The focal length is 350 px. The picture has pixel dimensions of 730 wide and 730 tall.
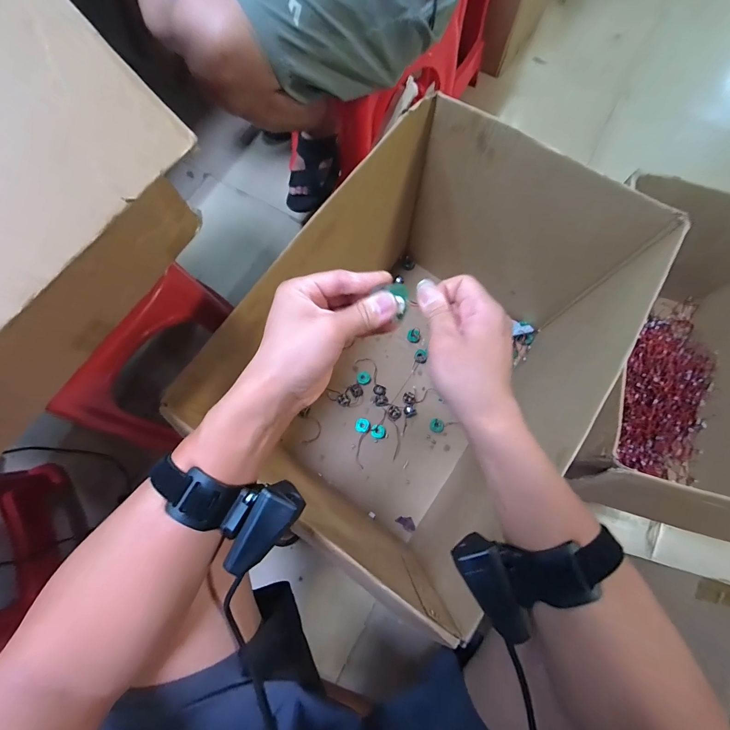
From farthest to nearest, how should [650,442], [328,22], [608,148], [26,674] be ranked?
[608,148] → [650,442] → [328,22] → [26,674]

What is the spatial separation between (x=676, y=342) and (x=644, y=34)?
133.2cm

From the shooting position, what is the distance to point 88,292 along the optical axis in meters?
0.393

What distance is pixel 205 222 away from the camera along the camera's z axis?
1050 mm

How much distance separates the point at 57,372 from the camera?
1.341 feet

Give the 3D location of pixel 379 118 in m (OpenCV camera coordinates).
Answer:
(0.030, -0.510, 0.717)

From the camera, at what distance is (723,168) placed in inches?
43.82

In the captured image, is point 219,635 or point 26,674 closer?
point 26,674

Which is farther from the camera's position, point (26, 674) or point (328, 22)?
point (328, 22)

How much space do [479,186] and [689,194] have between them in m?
0.398

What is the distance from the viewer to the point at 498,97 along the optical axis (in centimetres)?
124.4

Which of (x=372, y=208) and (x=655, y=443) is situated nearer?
(x=372, y=208)

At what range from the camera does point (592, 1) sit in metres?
1.384

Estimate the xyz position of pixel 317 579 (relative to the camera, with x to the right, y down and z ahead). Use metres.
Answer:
(-0.106, 0.475, 0.767)

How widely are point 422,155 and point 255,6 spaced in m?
0.339

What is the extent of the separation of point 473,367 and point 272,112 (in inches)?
21.63

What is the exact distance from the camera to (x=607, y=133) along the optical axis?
112.2cm

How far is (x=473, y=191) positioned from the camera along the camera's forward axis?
683 millimetres

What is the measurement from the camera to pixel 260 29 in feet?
1.431

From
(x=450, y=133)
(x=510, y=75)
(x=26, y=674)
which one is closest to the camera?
(x=26, y=674)

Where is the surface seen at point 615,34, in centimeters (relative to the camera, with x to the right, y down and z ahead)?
(93.8, -123.7, 129.8)

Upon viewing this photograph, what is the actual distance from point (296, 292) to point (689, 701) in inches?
14.38

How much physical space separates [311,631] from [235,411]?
28.73 inches
